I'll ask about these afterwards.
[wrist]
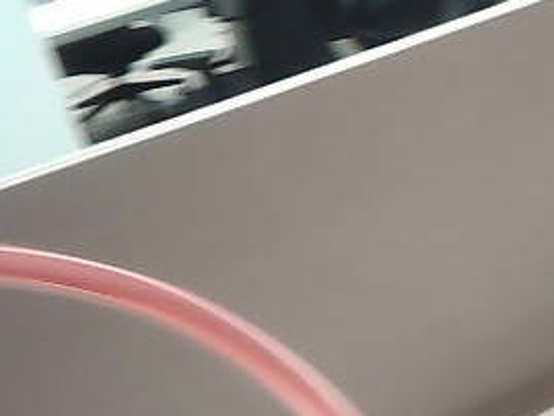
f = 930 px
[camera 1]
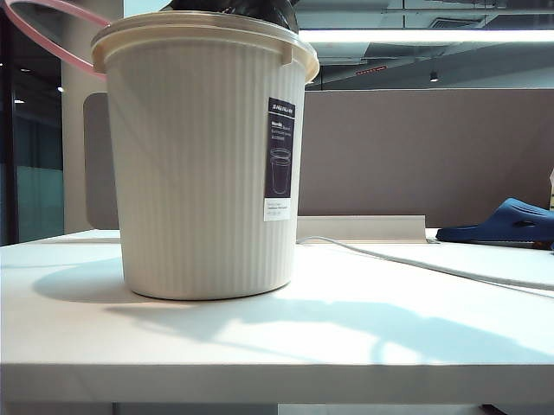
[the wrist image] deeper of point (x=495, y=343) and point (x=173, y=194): Point (x=495, y=343)
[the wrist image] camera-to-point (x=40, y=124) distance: 93 inches
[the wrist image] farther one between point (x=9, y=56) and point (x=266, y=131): Point (x=9, y=56)
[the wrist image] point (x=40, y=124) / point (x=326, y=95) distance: 74 inches
